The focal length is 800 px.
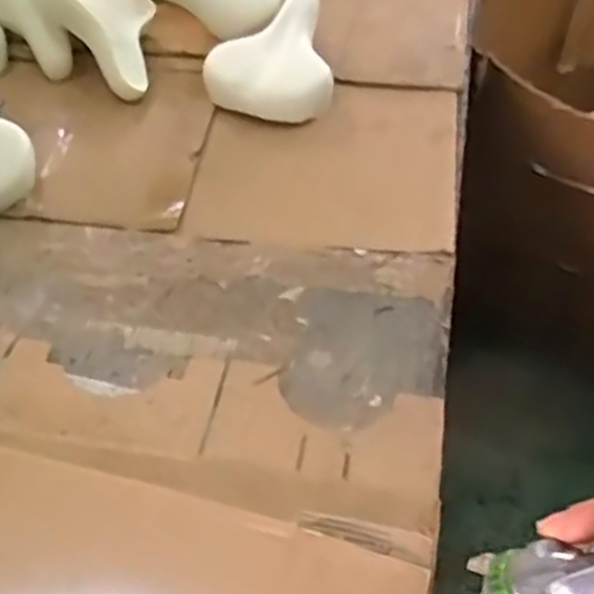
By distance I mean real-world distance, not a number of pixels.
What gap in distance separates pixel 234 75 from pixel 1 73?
41.8 centimetres

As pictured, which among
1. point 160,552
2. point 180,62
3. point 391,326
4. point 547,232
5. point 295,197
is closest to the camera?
point 160,552

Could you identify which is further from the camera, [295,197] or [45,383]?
[295,197]

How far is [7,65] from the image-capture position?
53.54 inches

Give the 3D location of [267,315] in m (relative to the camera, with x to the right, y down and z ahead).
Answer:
(-0.036, 0.024, 0.960)

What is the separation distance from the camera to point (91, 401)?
839 millimetres

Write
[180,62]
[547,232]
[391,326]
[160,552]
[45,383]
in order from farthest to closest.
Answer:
[547,232], [180,62], [391,326], [45,383], [160,552]

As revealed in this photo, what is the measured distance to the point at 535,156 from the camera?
4.768 feet

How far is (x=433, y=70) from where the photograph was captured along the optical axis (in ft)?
4.315

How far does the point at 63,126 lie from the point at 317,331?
60.1cm

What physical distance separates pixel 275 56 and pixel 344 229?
30.1 cm

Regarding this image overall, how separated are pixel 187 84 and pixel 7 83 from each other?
11.97 inches

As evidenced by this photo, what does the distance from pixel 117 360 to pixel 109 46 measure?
0.591 m

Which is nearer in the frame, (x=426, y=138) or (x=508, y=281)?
(x=426, y=138)

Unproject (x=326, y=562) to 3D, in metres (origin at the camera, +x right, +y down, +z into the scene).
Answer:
(0.026, 0.231, 0.676)

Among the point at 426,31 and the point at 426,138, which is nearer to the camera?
the point at 426,138

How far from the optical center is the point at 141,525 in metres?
0.702

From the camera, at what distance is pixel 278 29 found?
1.274 m

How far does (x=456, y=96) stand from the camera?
4.203 feet

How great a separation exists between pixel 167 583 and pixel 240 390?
0.779ft

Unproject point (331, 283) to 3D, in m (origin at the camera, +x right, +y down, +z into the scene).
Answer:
(0.043, -0.016, 1.004)

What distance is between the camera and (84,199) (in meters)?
1.128

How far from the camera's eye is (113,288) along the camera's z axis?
3.261ft
